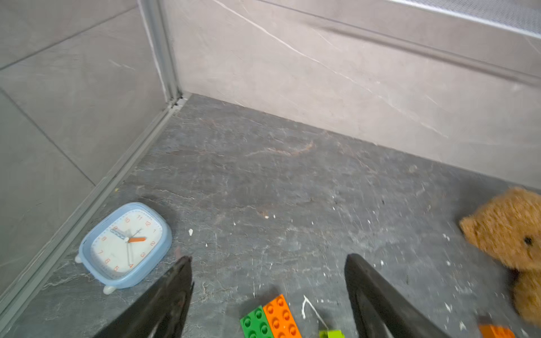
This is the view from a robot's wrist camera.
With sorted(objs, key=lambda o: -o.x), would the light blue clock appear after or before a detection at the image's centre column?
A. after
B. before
A.

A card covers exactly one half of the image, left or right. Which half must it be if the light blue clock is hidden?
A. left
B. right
A.

